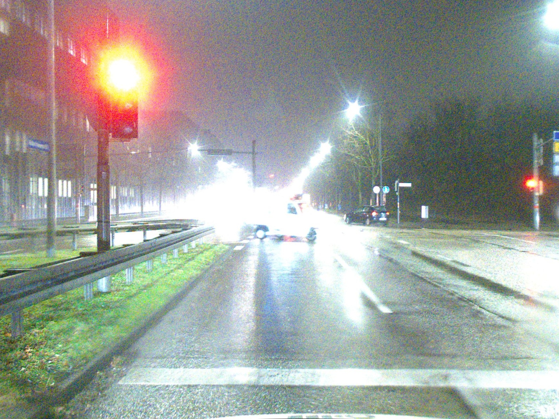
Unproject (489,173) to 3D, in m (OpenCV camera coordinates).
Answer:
(23.07, -3.81, 61.04)

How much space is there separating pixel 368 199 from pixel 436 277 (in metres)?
41.0

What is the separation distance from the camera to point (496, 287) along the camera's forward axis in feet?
35.0

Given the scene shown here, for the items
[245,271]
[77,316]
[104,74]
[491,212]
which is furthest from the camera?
[491,212]

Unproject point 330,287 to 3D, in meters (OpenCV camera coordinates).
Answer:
(0.98, 1.43, 10.85)

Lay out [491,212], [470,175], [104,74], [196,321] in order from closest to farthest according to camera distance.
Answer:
[196,321]
[104,74]
[491,212]
[470,175]

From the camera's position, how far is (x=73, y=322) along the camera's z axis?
6078 mm

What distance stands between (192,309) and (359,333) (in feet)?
8.93

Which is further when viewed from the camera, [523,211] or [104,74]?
[523,211]

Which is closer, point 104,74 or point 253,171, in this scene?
point 104,74

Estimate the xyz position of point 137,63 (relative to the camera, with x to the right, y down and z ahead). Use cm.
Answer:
(-216, -212, 869)

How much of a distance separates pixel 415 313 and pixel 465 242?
560 inches

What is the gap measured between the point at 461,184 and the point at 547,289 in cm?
5537

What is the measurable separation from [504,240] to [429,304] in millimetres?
14895

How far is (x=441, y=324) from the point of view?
7.46 metres

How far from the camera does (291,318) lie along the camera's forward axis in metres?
7.85

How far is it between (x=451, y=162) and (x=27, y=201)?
4466 centimetres

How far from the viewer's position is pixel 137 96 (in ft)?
28.8

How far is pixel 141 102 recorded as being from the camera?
873cm

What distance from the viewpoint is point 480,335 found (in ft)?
22.3

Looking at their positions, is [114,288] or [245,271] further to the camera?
[245,271]

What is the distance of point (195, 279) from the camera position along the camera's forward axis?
1080 cm

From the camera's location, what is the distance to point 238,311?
27.4 feet
